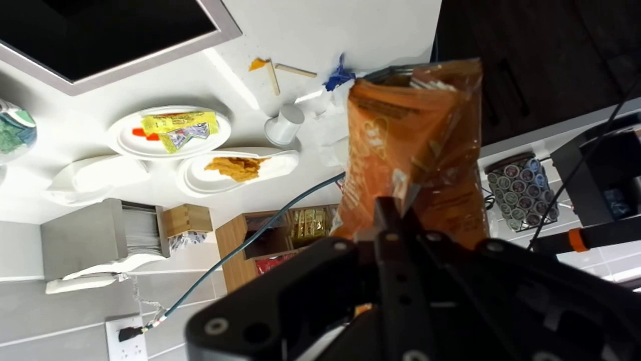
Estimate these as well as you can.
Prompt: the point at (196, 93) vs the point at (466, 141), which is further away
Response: The point at (196, 93)

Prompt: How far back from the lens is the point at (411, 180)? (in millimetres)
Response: 148 millimeters

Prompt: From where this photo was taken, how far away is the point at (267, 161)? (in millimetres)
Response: 620 millimeters

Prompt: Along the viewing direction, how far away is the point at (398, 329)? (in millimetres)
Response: 76 millimeters

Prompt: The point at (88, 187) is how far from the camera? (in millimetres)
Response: 505 millimeters

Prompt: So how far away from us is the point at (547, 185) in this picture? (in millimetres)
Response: 1273 millimeters

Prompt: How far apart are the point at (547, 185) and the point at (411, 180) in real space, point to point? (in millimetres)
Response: 1346 millimeters

